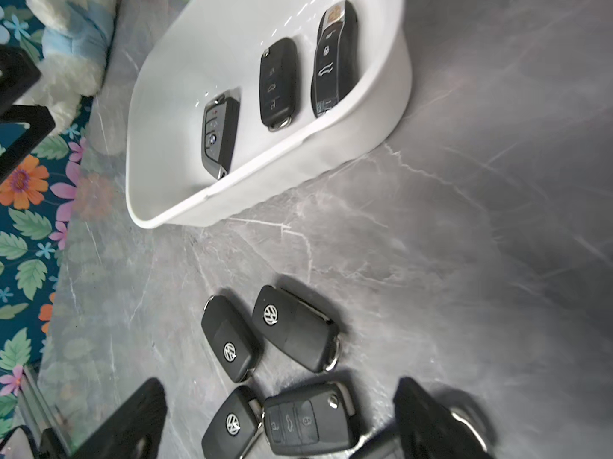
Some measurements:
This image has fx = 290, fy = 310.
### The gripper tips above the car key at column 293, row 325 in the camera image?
No

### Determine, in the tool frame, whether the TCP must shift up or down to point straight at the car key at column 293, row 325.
down

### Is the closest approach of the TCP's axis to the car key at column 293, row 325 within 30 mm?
No

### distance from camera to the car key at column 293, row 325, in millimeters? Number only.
187

